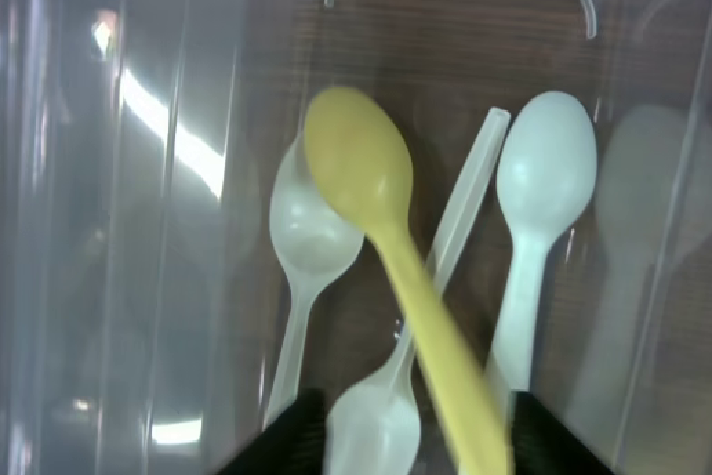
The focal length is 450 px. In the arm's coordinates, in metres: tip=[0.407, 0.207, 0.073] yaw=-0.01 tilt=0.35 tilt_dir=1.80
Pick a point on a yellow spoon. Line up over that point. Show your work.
Yellow spoon: pixel (356, 148)
Spot straight below the gripper: (430, 345)
Error right in the image ~ -0.026 m
Error up in the image ~ 0.061 m
Image right, in the arm's axes = (cos(yaw), sin(yaw)) = (cos(-0.01), sin(-0.01)) = (1.000, -0.010)
Image up, in the arm's axes = (-sin(yaw), cos(yaw)) = (0.010, 1.000)
Move = error right * image right + error up * image up = -0.026 * (1.000, -0.010) + 0.061 * (0.010, 1.000) = (-0.025, 0.061) m
Target = tip + move = (0.407, 0.207) + (-0.025, 0.061) = (0.382, 0.268) m
Length of the move = sqrt((-0.025)**2 + 0.061**2) = 0.066 m
Lined up to begin with (within 0.02 m)? 0.066 >= 0.02, so no
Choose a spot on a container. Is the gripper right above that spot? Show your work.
Container: pixel (148, 93)
Spot straight below the gripper: (430, 345)
Error right in the image ~ -0.118 m
Error up in the image ~ 0.088 m
Image right, in the arm's axes = (cos(yaw), sin(yaw)) = (cos(-0.01), sin(-0.01)) = (1.000, -0.010)
Image up, in the arm's axes = (-sin(yaw), cos(yaw)) = (0.010, 1.000)
Move = error right * image right + error up * image up = -0.118 * (1.000, -0.010) + 0.088 * (0.010, 1.000) = (-0.117, 0.089) m
Target = tip + move = (0.407, 0.207) + (-0.117, 0.089) = (0.290, 0.296) m
Length of the move = sqrt((-0.117)**2 + 0.089**2) = 0.147 m
Lined up (within 0.02 m)? 0.147 >= 0.02, so no
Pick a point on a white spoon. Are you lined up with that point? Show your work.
White spoon: pixel (316, 240)
Spot straight below the gripper: (430, 345)
Error right in the image ~ -0.043 m
Error up in the image ~ 0.030 m
Image right, in the arm's axes = (cos(yaw), sin(yaw)) = (cos(-0.01), sin(-0.01)) = (1.000, -0.010)
Image up, in the arm's axes = (-sin(yaw), cos(yaw)) = (0.010, 1.000)
Move = error right * image right + error up * image up = -0.043 * (1.000, -0.010) + 0.030 * (0.010, 1.000) = (-0.043, 0.030) m
Target = tip + move = (0.407, 0.207) + (-0.043, 0.030) = (0.364, 0.237) m
Length of the move = sqrt((-0.043)**2 + 0.030**2) = 0.052 m
Lined up (within 0.02 m)? 0.052 >= 0.02, so no
